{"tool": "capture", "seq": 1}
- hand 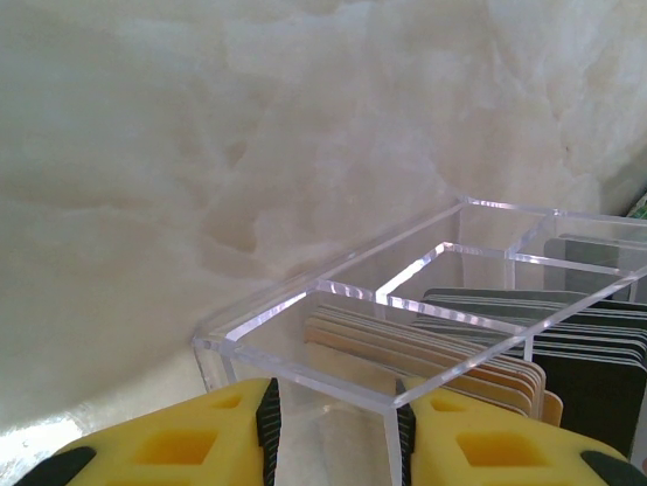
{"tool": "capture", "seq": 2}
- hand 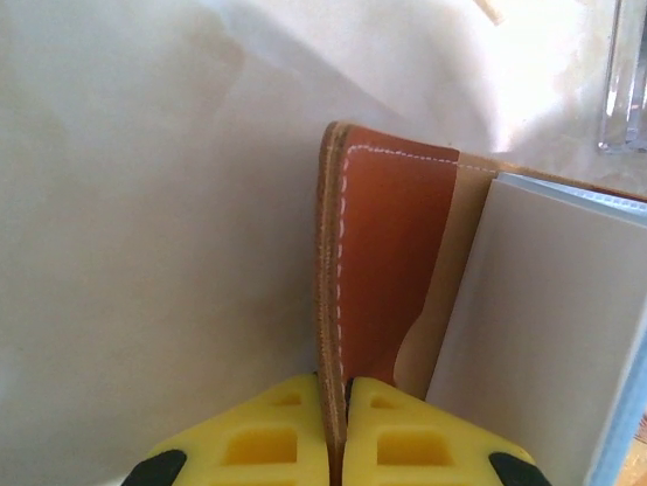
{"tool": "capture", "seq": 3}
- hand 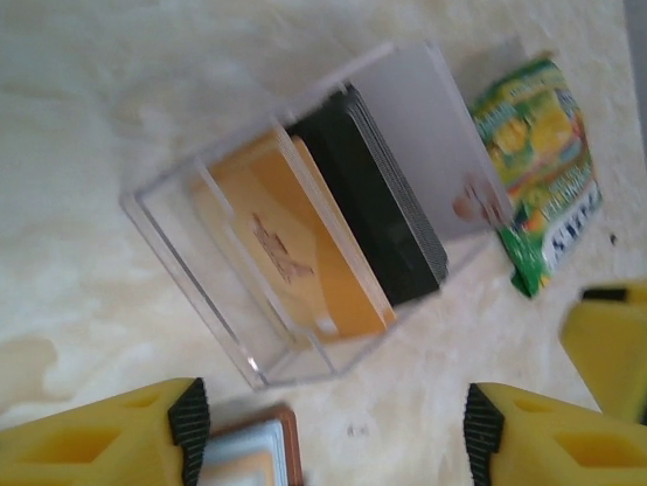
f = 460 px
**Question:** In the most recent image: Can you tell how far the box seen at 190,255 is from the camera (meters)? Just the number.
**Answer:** 0.201

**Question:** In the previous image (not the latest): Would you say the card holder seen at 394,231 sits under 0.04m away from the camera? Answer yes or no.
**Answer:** no

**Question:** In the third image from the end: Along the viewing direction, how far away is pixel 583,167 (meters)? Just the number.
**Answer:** 0.195

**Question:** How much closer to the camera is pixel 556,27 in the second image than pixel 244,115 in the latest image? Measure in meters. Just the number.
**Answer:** 0.106

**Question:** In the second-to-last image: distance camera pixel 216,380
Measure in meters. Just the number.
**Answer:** 0.091

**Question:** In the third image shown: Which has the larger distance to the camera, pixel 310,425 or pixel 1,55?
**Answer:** pixel 310,425

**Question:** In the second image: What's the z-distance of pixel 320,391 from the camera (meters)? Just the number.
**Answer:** 0.078

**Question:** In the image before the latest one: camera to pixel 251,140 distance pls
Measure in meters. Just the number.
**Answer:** 0.079

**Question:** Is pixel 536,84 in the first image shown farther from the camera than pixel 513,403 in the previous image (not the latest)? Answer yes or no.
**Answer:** yes

